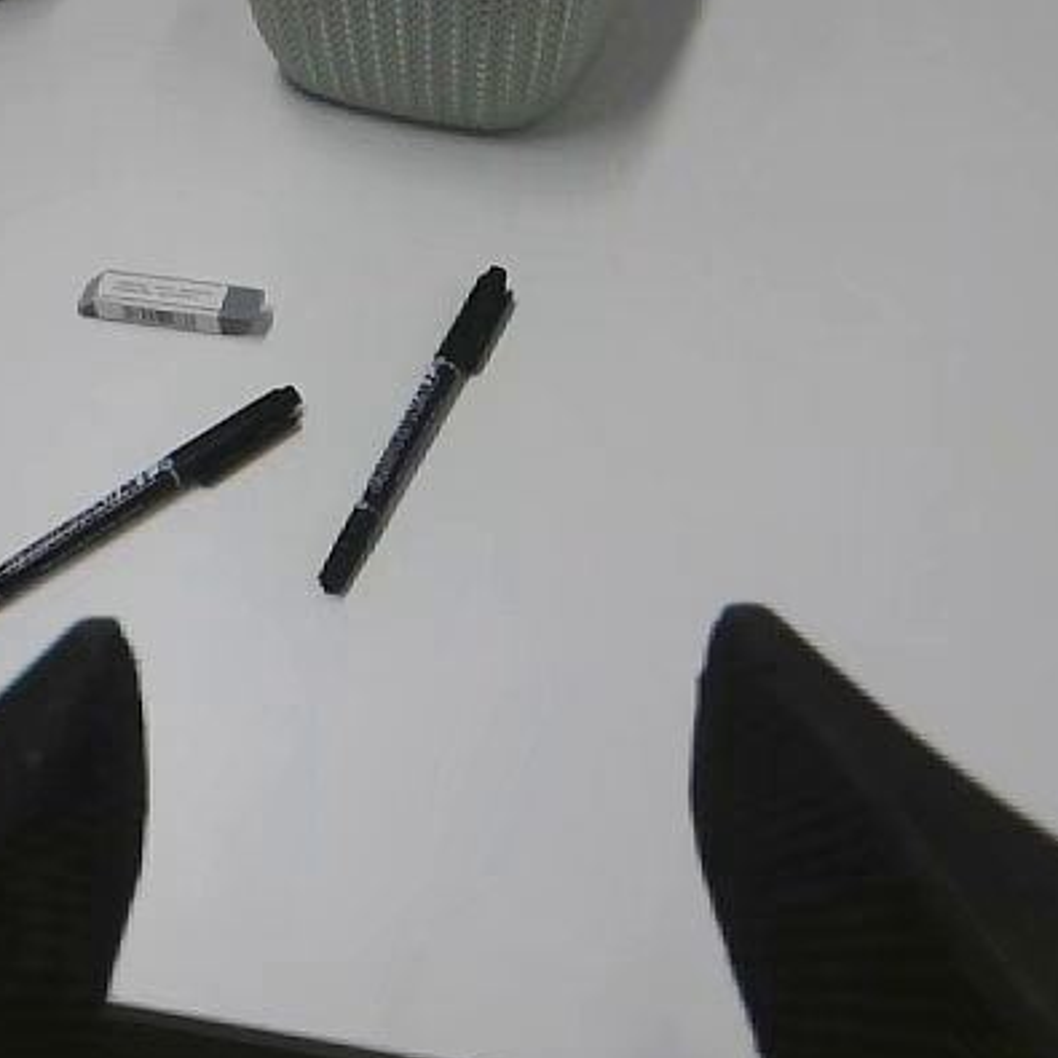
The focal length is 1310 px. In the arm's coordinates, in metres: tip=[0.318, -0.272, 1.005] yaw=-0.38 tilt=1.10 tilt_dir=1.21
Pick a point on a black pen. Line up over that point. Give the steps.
Black pen: pixel (229, 443)
Spot straight below the gripper: below the image
Error right in the image ≈ -0.063 m
Error up in the image ≈ 0.203 m
Image right, in the arm's axes = (cos(yaw), sin(yaw)) = (cos(-0.38), sin(-0.38)) = (0.929, -0.371)
Image up, in the arm's axes = (-sin(yaw), cos(yaw)) = (0.371, 0.929)
Move = error right × image right + error up × image up = -0.063 × (0.929, -0.371) + 0.203 × (0.371, 0.929) = (0.017, 0.212) m
Goal = tip + move = (0.318, -0.272) + (0.017, 0.212) = (0.335, -0.060) m
Length of the move = √(0.017² + 0.212²) = 0.213 m
Lined up already (within 0.02 m)? 0.213 ≥ 0.02, so no
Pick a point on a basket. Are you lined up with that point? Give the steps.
Basket: pixel (478, 49)
Spot straight below the gripper: below the image
Error right in the image ≈ 0.021 m
Error up in the image ≈ 0.350 m
Image right, in the arm's axes = (cos(yaw), sin(yaw)) = (cos(-0.38), sin(-0.38)) = (0.929, -0.371)
Image up, in the arm's axes = (-sin(yaw), cos(yaw)) = (0.371, 0.929)
Move = error right × image right + error up × image up = 0.021 × (0.929, -0.371) + 0.350 × (0.371, 0.929) = (0.149, 0.317) m
Goal = tip + move = (0.318, -0.272) + (0.149, 0.317) = (0.467, 0.045) m
Length of the move = √(0.149² + 0.317²) = 0.350 m
Lined up (within 0.02 m)? 0.350 ≥ 0.02, so no
